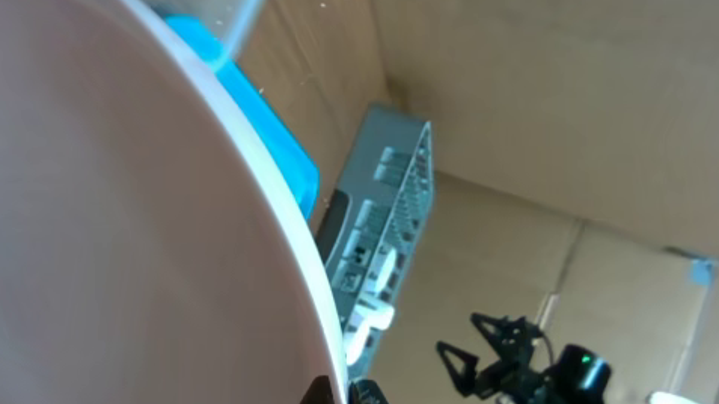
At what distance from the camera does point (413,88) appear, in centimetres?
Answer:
About 88.0 centimetres.
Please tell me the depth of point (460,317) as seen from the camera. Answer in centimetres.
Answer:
It's roughly 122.8 centimetres from the lens.
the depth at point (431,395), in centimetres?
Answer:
I'd estimate 119.5 centimetres.
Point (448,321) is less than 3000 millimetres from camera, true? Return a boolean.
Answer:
true
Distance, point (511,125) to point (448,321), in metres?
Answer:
Around 0.570 metres, point to point.
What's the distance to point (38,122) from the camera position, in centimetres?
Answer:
Roughly 10.4 centimetres.
